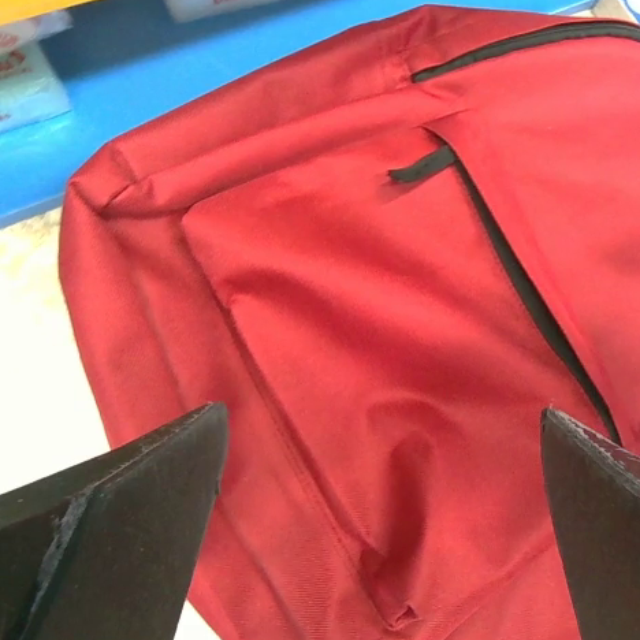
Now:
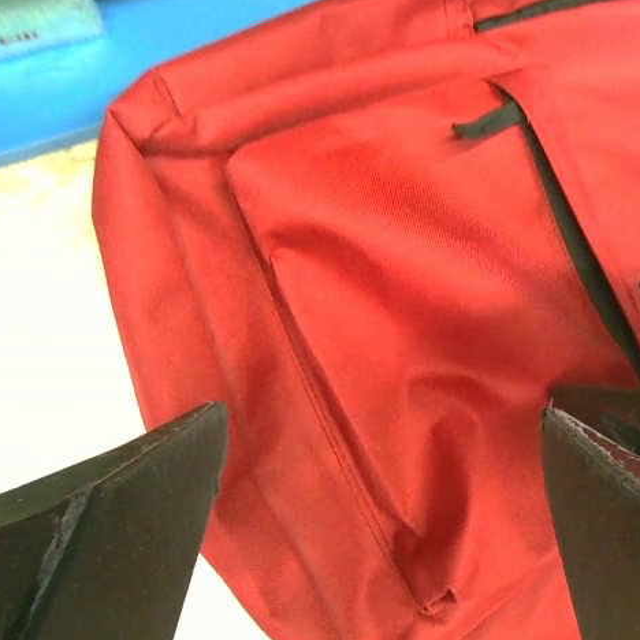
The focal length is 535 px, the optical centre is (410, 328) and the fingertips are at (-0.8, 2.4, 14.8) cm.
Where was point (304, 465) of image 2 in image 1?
[269, 494]
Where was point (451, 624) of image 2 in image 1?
[417, 639]
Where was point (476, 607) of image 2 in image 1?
[441, 622]
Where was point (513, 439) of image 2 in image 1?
[468, 458]
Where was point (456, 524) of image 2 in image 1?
[415, 542]
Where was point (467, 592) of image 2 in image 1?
[427, 608]
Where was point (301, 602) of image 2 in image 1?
[270, 624]
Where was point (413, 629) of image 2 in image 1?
out of view
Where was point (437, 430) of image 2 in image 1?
[396, 454]
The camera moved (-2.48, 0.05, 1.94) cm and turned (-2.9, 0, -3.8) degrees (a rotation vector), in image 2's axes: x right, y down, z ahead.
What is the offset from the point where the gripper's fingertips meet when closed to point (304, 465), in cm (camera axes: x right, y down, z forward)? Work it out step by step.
Match in image 1: (269, 494)
Lens distortion: small
With the camera's turn undone = (269, 494) rotated by (2.9, 0, 3.8) degrees = (261, 455)
Shift in x = 261 − 304 = -43 px
Pixels from centre = 261 − 410 = -149 px
Depth = (focal length × move right − pixels from centre × move ahead) ÷ shift = (535 × (-2.48) − (-149) × 1.94) ÷ (-43) = (-1326.8 − (-289.06)) ÷ (-43) = -1037.74 ÷ (-43) = 24.1 cm
Right of the camera = (x − centre x) × depth ÷ focal length = (304 − 410) × 24.1 ÷ 535 = -4.8 cm
Down from the camera = (y − centre y) × depth ÷ focal length = (465 − 328) × 24.1 ÷ 535 = 6.2 cm
From the fingertips = (right, down, depth) − fingertips = (-4.8, 6.2, 24.1) − (-0.8, 2.4, 14.8) = (-4.0, 3.8, 9.3) cm
Between the fingers? no
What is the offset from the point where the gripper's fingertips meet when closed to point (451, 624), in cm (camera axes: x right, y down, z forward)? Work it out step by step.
Match in image 1: (417, 639)
Lens distortion: small
With the camera's turn undone = (417, 639) rotated by (2.9, 0, 3.8) degrees = (398, 604)
Shift in x = 398 − 451 = -53 px
Pixels from centre = 398 − 410 = -12 px
Depth = (focal length × move right − pixels from centre × move ahead) ÷ shift = (535 × (-2.48) − (-12) × 1.94) ÷ (-53) = (-1326.8 − (-23.28)) ÷ (-53) = -1303.52 ÷ (-53) = 24.6 cm
Right of the camera = (x − centre x) × depth ÷ focal length = (451 − 410) × 24.6 ÷ 535 = 1.9 cm
Down from the camera = (y − centre y) × depth ÷ focal length = (624 − 328) × 24.6 ÷ 535 = 13.6 cm
From the fingertips = (right, down, depth) − fingertips = (1.9, 13.6, 24.6) − (-0.8, 2.4, 14.8) = (2.7, 11.2, 9.8) cm
Between the fingers? no
